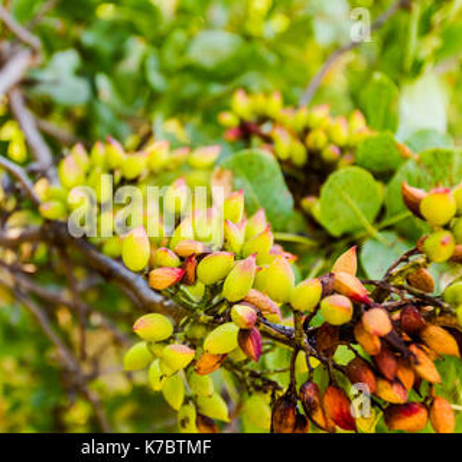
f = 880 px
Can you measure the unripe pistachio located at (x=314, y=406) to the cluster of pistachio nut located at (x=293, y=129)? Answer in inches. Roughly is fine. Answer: 9 inches
